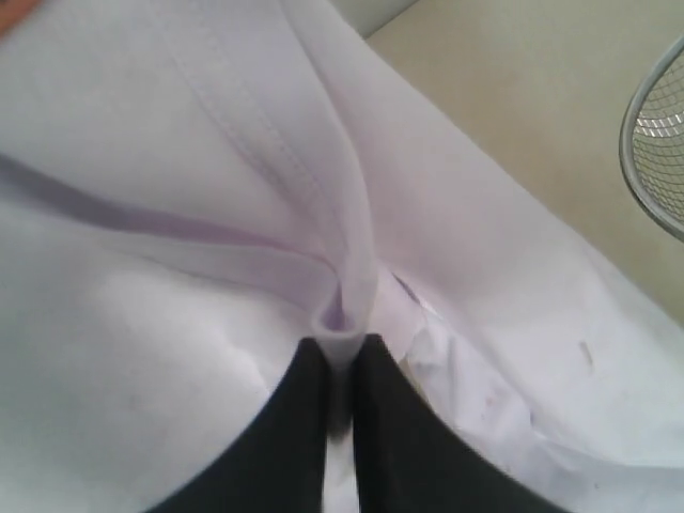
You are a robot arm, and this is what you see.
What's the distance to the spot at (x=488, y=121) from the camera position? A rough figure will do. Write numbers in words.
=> forty-eight centimetres
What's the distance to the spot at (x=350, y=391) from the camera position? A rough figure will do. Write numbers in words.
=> ten centimetres
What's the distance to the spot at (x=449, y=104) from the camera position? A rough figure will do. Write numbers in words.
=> fifty-three centimetres
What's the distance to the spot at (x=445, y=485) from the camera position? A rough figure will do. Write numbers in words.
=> six centimetres
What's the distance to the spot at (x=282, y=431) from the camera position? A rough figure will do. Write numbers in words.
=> eight centimetres
